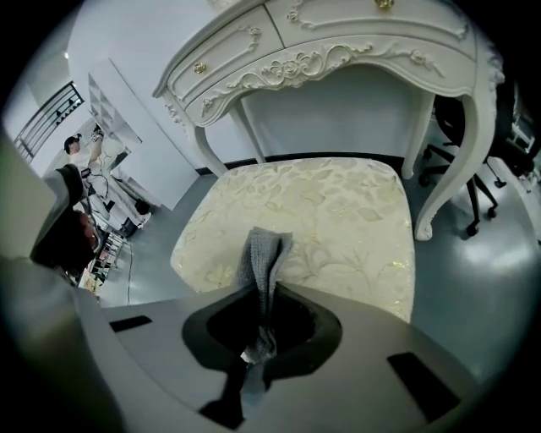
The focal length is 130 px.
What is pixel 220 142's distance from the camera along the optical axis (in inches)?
38.11

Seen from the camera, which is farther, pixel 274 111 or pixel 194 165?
pixel 194 165

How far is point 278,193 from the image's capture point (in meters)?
0.17

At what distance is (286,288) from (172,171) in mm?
1712

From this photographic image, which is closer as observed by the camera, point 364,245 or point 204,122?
point 364,245

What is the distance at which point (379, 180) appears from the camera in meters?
0.12

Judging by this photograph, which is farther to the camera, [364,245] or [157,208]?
[157,208]

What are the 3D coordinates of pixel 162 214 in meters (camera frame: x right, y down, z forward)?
(-1.405, -0.056, 1.415)

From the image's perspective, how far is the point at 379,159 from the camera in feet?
1.89

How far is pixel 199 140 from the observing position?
464 mm

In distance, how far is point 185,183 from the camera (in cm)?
139.3

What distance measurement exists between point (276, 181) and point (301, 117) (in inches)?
26.89

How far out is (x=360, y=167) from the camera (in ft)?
0.47

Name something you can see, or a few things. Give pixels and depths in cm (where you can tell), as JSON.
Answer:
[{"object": "grey knitted cloth", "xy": [264, 254], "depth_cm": 10.3}, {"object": "white carved dressing table", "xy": [338, 42]}, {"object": "seat", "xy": [338, 220], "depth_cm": 11.9}]

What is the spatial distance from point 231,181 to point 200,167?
58.94 inches

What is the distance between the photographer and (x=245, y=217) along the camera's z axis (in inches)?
6.64

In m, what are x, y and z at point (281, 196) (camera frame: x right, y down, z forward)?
(0.017, -0.029, 0.166)

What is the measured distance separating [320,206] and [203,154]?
58.4 centimetres
